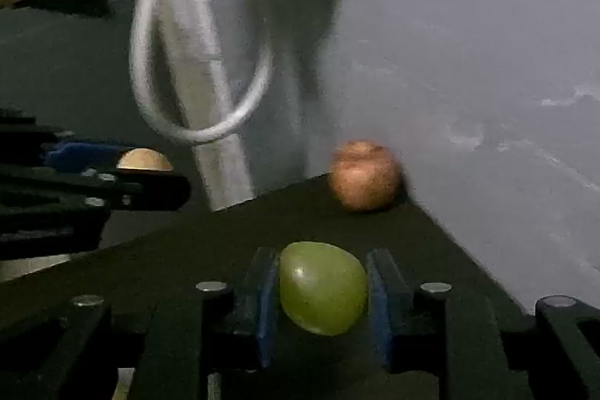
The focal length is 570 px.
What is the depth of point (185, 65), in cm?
76.9
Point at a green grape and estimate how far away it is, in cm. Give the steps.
Location: (323, 281)
Edge pixels: (323, 242), (323, 334)
Size in the image = 334 - 242 = 92 px
True size ~ 2.4 cm
Distance = focal length * true size / size in the image = 570 * 2.4 / 92 = 14.9 cm
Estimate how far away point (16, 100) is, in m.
1.007
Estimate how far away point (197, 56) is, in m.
0.760
